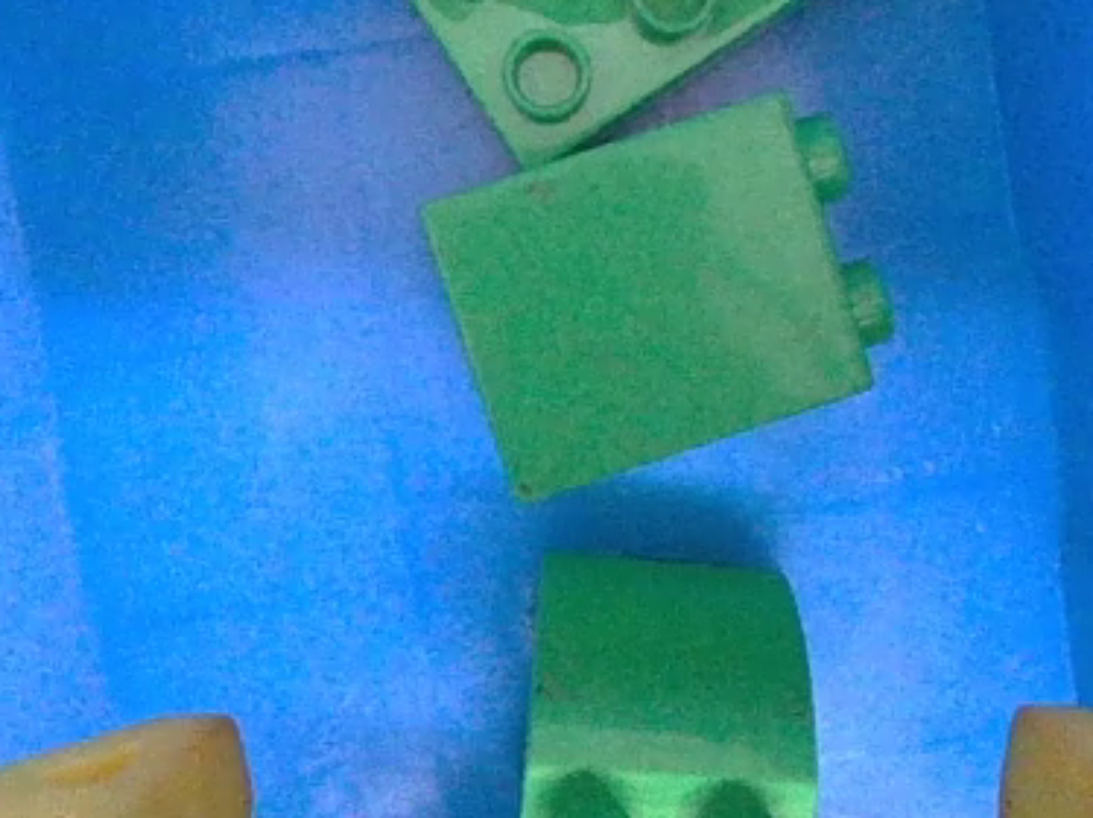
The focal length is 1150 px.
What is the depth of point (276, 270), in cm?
14.3
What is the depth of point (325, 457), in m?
0.146
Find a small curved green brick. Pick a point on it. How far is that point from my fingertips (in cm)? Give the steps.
Where the fingertips would meet: at (620, 777), depth ≈ 9.3 cm
Small curved green brick: at (664, 667), depth ≈ 13.1 cm
Ahead = object depth − fingertip depth = 13.1 − 9.3 = 3.8 cm
Right of the fingertips ≈ 0.6 cm
Down from the fingertips ≈ 0.2 cm
Straight-line distance = √(ahead² + right² + down²) = √(3.8² + 0.6² + 0.2²) = 3.9 cm
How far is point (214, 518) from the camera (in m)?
0.146
